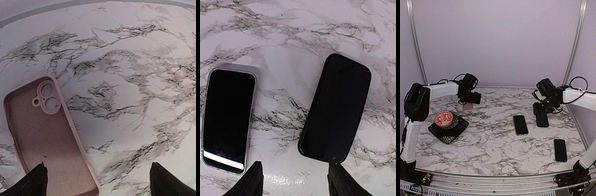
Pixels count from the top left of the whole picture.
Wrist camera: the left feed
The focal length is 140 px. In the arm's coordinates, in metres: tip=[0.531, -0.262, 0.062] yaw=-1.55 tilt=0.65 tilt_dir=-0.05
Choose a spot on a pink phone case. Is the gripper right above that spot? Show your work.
Pink phone case: at (45, 134)
Spot straight below the gripper: (95, 159)
Gap right in the image ≈ -0.056 m
Gap up in the image ≈ 0.026 m
Image right, in the arm's axes = (cos(yaw), sin(yaw)) = (cos(-1.55), sin(-1.55)) = (0.021, -1.000)
Image up, in the arm's axes = (-sin(yaw), cos(yaw)) = (1.000, 0.021)
Move = gap right * image right + gap up * image up = -0.056 * (0.021, -1.000) + 0.026 * (1.000, 0.021) = (0.025, 0.057) m
Goal = tip + move = (0.531, -0.262) + (0.025, 0.057) = (0.556, -0.205) m
Length of the move = sqrt(0.025^2 + 0.057^2) = 0.062 m
Lined up (within 0.02 m)? 0.062 >= 0.02, so no
